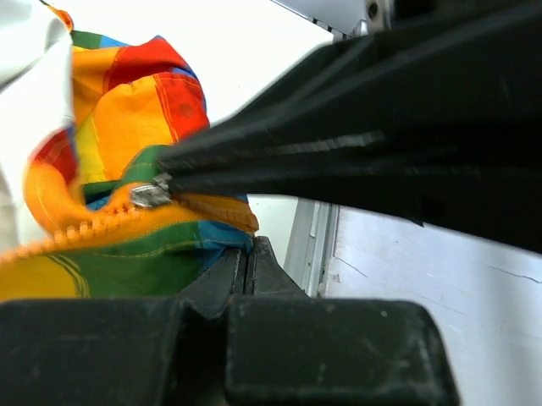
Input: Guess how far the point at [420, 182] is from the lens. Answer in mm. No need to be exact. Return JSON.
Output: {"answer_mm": 81}
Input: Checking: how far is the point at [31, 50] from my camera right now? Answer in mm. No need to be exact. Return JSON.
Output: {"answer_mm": 230}
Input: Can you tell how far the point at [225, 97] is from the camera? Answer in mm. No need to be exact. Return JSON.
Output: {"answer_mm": 384}
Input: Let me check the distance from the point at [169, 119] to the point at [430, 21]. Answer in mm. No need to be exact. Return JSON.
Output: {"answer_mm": 226}
